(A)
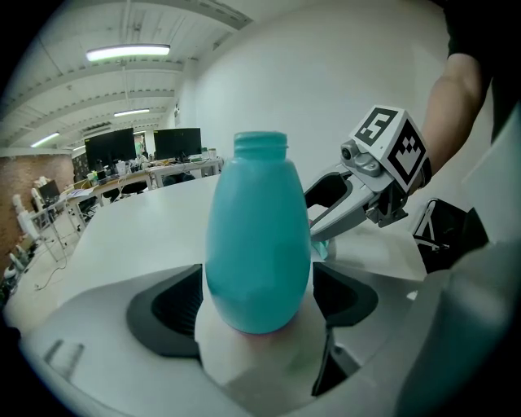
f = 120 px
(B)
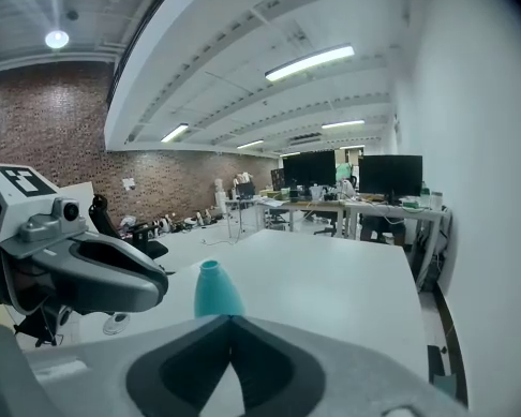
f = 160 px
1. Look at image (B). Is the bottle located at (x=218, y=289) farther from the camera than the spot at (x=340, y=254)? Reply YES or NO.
NO.
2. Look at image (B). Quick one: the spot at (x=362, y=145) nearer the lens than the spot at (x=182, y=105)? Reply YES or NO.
NO.
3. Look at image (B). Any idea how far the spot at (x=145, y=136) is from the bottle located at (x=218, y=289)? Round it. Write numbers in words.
Two hundred ten inches.
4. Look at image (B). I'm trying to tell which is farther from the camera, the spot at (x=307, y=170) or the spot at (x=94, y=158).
The spot at (x=94, y=158).
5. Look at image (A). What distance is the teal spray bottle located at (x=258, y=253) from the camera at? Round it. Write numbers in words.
Two inches.
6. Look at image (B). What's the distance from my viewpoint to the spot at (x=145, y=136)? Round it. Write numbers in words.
One hundred fifty-one inches.
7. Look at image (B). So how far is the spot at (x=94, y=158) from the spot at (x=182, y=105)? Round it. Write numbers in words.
One hundred two inches.
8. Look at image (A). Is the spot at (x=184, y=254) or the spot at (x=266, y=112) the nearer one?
The spot at (x=184, y=254).
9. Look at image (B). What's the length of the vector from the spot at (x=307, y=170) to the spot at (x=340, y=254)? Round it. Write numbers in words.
Fifty-nine inches.
